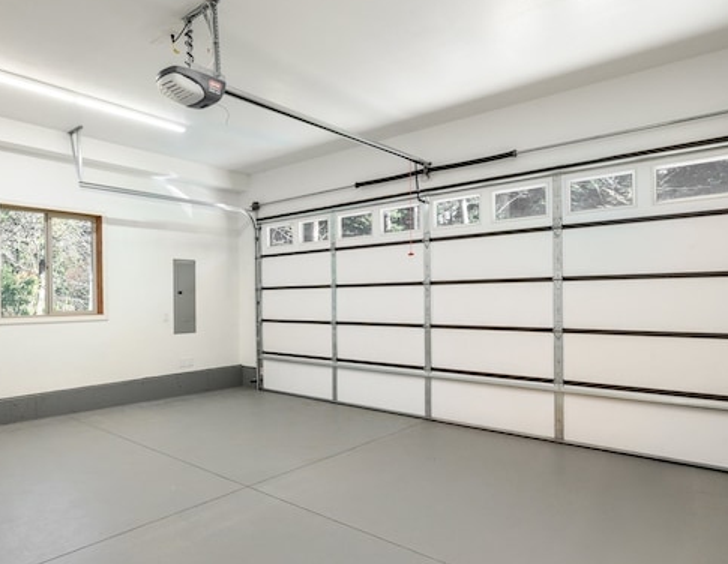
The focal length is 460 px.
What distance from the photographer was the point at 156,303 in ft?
21.7

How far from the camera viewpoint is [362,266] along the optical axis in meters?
6.13

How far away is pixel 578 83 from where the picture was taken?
4.36 m

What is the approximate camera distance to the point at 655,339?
4138mm

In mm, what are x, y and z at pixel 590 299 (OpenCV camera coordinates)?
(2125, 149, 4440)

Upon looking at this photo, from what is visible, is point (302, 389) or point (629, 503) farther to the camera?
point (302, 389)

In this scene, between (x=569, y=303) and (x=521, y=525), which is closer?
(x=521, y=525)

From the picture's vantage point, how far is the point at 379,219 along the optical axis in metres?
5.98

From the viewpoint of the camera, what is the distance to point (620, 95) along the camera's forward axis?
13.9 ft

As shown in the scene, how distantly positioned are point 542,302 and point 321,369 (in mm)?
3206

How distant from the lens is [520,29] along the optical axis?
11.3ft

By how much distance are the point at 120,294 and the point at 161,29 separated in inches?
159

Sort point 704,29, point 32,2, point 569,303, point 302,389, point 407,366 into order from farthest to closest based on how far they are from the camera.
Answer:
point 302,389
point 407,366
point 569,303
point 704,29
point 32,2

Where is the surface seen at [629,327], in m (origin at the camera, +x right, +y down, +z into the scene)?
(2.37, 0.40, 4.26)

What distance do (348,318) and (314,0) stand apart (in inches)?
159

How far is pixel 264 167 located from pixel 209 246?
155 centimetres

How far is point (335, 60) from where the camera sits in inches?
151

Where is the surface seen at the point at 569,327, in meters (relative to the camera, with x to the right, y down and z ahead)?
(1.97, 0.43, 4.55)

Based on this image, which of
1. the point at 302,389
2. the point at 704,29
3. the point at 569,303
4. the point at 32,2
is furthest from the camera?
the point at 302,389

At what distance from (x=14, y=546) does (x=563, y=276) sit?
4.66 meters

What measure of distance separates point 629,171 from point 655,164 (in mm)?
200

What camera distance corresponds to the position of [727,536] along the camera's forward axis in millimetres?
2870

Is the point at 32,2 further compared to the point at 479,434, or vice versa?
the point at 479,434
